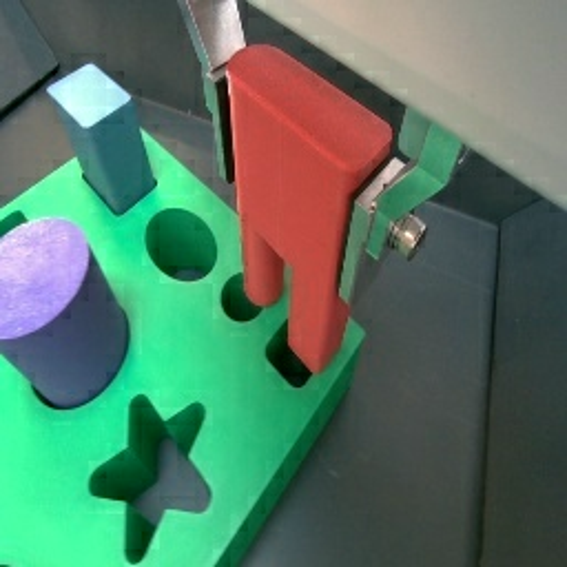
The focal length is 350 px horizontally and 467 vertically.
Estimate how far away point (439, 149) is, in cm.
8.6
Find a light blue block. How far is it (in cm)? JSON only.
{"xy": [98, 116], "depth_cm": 19.9}
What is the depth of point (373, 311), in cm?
25.6
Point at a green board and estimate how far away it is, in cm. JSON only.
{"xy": [200, 373], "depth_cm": 18.1}
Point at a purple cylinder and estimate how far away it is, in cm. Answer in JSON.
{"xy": [63, 328], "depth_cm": 14.3}
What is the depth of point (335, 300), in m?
0.143
